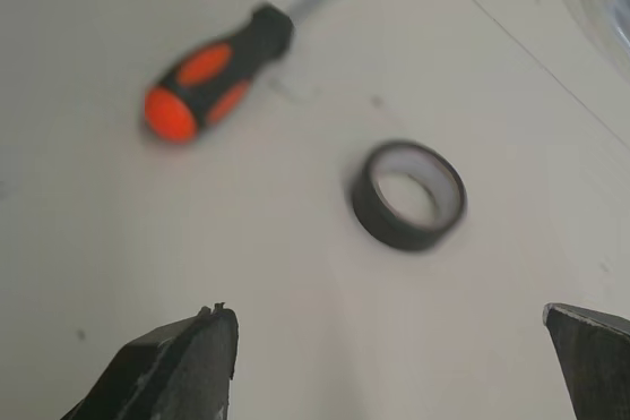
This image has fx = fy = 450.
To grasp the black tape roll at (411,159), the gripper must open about 4.7 centimetres.
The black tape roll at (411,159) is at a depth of 20.4 centimetres.
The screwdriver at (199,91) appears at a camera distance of 17.4 centimetres.
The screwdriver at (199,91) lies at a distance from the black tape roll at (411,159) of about 9.3 centimetres.
